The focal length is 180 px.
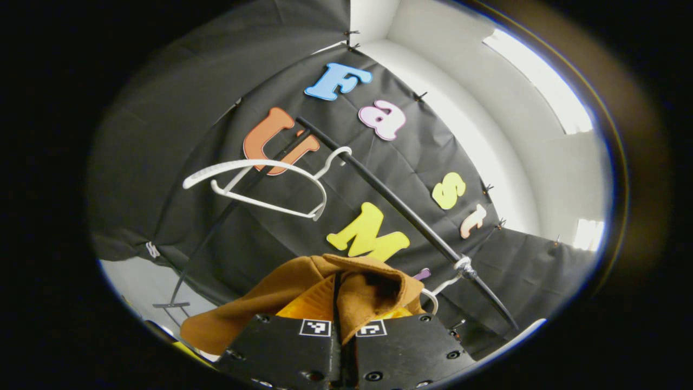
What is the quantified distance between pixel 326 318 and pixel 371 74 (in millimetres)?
1141

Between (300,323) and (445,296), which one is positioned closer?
(300,323)

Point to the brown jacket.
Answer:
(281,295)

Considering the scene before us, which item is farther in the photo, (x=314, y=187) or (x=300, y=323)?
(x=314, y=187)

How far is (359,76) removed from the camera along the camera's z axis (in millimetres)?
762

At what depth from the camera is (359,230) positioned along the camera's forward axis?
728 mm

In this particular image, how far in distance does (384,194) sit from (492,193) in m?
1.07

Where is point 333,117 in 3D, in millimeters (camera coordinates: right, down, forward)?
(-78, -432, 753)

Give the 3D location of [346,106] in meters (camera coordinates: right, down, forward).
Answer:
(-0.014, -0.516, 0.762)

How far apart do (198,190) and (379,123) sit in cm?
98.0

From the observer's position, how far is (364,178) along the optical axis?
283 mm

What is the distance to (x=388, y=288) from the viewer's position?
106 mm

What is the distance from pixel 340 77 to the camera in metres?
0.75

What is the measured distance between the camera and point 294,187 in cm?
69.2

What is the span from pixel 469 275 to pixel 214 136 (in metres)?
1.10

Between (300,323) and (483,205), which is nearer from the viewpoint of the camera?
(300,323)

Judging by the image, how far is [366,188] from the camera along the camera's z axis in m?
0.74

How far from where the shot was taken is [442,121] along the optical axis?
0.83 meters
